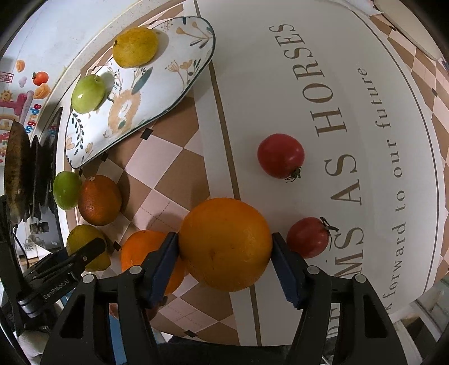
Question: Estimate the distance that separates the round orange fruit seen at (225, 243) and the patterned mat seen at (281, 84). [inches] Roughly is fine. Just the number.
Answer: 5

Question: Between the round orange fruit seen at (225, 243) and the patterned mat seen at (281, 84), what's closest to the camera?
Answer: round orange fruit

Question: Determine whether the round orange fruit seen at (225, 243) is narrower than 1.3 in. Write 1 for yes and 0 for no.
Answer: 0

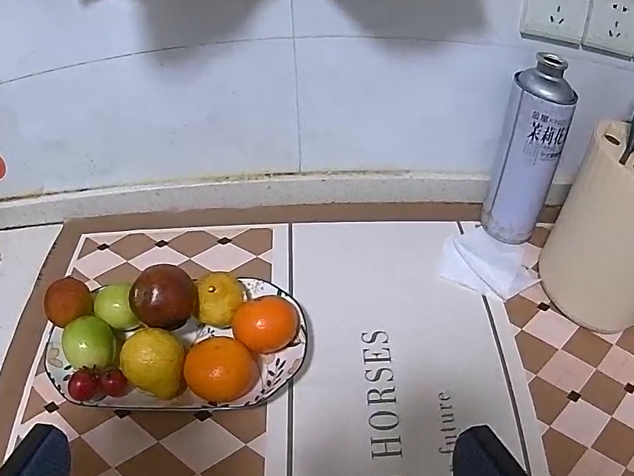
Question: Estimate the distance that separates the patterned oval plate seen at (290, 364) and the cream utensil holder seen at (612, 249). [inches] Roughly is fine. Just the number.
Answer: 14

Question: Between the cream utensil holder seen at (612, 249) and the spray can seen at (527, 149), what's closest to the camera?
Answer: cream utensil holder

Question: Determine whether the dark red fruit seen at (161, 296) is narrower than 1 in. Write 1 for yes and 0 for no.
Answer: 0

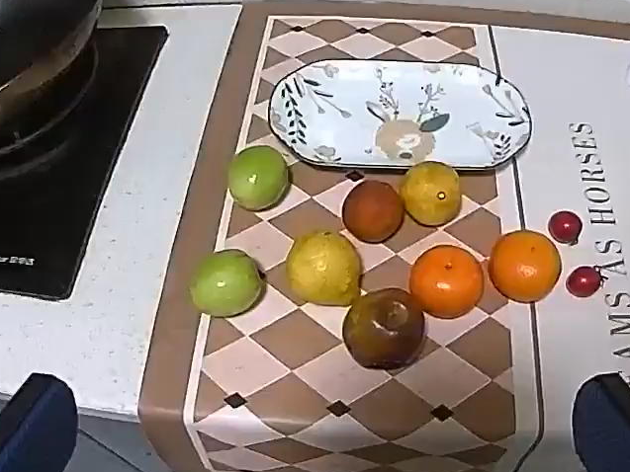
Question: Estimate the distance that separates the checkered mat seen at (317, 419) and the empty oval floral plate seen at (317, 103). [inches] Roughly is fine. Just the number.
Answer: 14

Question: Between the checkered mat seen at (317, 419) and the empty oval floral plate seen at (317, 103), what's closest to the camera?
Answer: checkered mat

